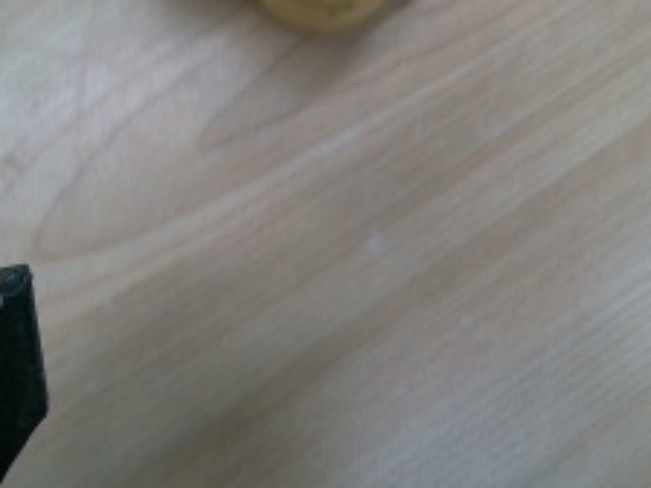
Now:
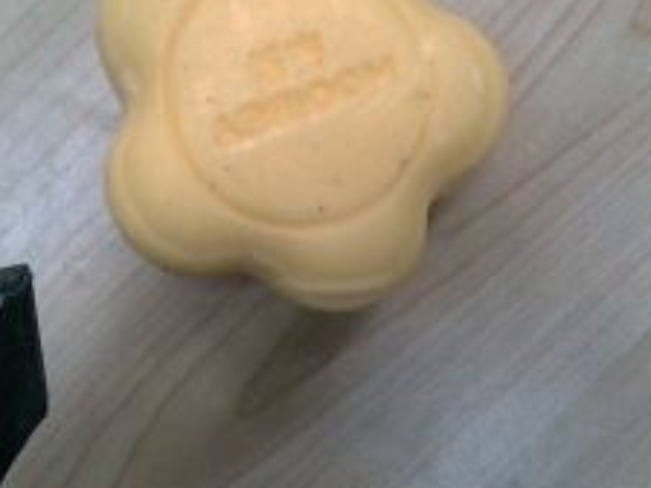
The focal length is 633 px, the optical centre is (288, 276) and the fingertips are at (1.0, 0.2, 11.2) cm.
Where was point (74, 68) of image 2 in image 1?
out of view
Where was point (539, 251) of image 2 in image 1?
[516, 46]
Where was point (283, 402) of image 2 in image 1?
[246, 143]
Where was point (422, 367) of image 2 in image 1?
[388, 135]
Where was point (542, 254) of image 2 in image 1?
[518, 50]
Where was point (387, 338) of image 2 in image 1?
[360, 100]
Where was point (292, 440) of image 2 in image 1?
[249, 182]
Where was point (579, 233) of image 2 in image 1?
[556, 38]
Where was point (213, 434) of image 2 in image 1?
[170, 163]
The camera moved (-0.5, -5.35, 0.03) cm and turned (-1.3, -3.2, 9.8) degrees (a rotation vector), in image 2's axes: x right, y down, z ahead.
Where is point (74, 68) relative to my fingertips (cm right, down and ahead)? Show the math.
Same point in image 1: out of view, so can't triangulate
Estimated depth: about 11.9 cm
Right of the camera = (x - centre x) * depth / focal length = (74 - 288) * 11.9 / 633 = -4.0 cm
Down from the camera = (y - centre y) * depth / focal length = (68 - 276) * 11.9 / 633 = -3.9 cm
From the fingertips = (right, down, depth) - fingertips = (-4.0, -3.9, 11.9) - (1.0, 0.2, 11.2) = (-5.0, -4.1, 0.7) cm
Between the fingers? no
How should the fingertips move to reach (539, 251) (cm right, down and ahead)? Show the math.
Same point in image 1: (516, 46)
Lens distortion: small
Without the rotation = (516, 46) rotated by (1.3, 3.2, -9.8) degrees = (514, -15)
Shift in y = -15 - 251 = -266 px
Pixels from centre = -15 - 276 = -291 px
Depth = (focal length * move down - pixels from centre * move ahead) / shift = (633 * (-5.35) - (-291) * 0.03) / (-266) = (-3386.55 - (-8.73)) / (-266) = -3377.82 / (-266) = 12.7 cm
Right of the camera = (x - centre x) * depth / focal length = (539 - 288) * 12.7 / 633 = 5.0 cm
Down from the camera = (y - centre y) * depth / focal length = (251 - 276) * 12.7 / 633 = -0.5 cm
From the fingertips = (right, down, depth) - fingertips = (5.0, -0.5, 12.7) - (1.0, 0.2, 11.2) = (4.0, -0.7, 1.5) cm
Between the fingers? no
